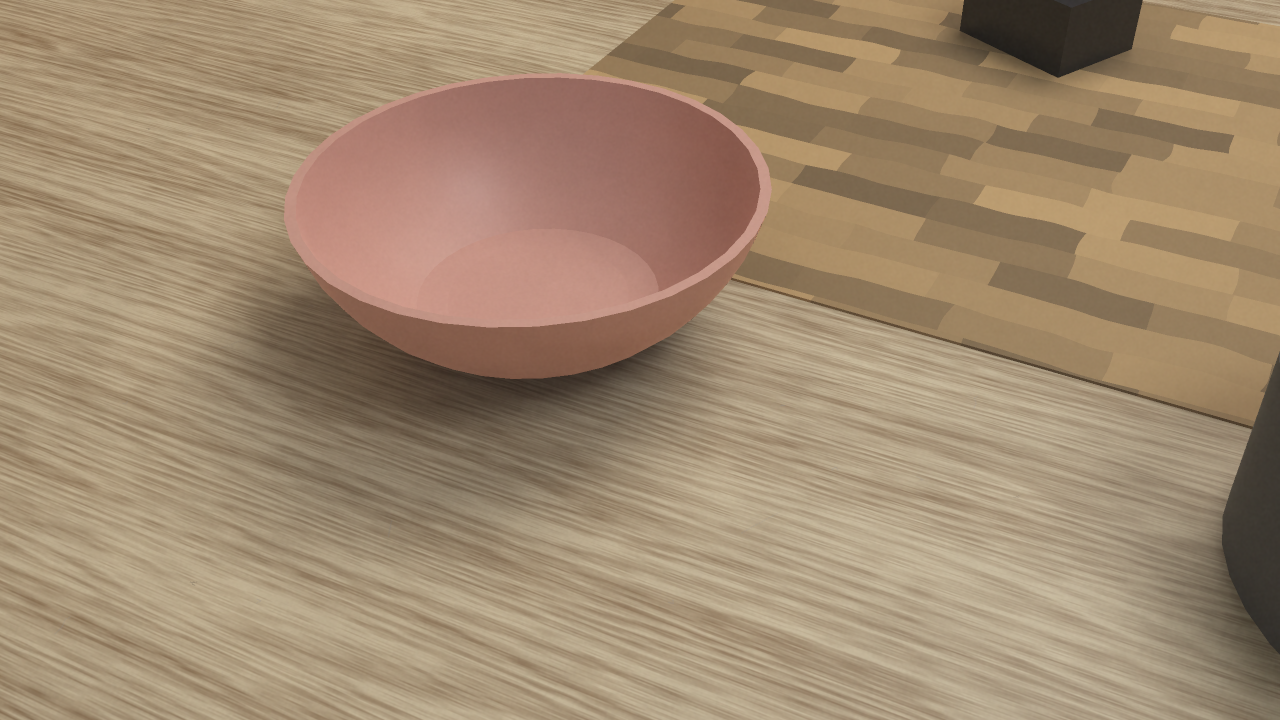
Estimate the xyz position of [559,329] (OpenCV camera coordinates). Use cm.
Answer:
(-1.9, -0.7, 31.2)

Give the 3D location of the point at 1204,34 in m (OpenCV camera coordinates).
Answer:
(0.218, -0.125, 0.518)

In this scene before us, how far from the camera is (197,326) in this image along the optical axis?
1.254 ft

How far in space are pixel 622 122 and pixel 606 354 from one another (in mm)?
105

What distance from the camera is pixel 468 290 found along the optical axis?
385 mm

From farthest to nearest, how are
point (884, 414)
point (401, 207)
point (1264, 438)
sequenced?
point (401, 207) → point (884, 414) → point (1264, 438)

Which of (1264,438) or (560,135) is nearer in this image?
(1264,438)

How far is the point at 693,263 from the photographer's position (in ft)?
1.24

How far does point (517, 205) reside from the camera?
411 mm

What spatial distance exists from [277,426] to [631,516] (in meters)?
0.10

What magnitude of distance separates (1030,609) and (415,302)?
186 mm

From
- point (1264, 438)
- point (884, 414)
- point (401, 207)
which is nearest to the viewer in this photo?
point (1264, 438)

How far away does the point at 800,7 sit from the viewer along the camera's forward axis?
544 millimetres

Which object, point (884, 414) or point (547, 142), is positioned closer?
point (884, 414)

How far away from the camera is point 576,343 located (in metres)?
0.32

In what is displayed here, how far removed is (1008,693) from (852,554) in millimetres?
48

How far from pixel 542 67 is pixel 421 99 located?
0.381 feet

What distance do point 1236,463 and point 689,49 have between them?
0.27 meters

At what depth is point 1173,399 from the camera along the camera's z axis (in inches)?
13.73

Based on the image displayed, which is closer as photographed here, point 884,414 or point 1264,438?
point 1264,438

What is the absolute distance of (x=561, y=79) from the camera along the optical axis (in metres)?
0.41

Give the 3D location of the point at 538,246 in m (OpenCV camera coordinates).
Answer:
(-0.030, -0.034, 0.403)

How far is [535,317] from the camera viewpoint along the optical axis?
0.38 meters
